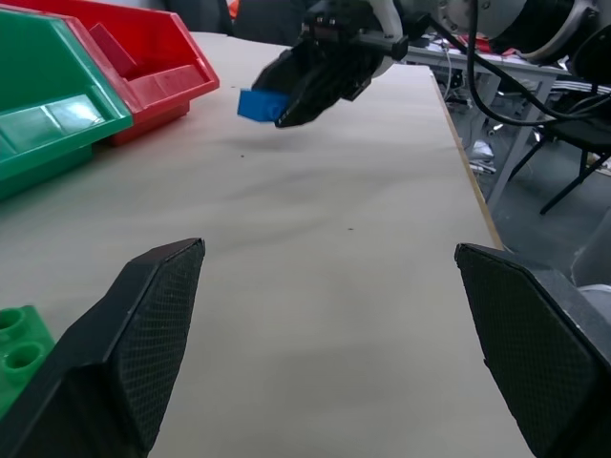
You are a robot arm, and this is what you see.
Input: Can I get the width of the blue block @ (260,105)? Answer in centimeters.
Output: 2.2 cm
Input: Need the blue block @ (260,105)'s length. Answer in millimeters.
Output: 34 mm
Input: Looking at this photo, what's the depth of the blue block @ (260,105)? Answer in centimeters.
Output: 26.8 cm
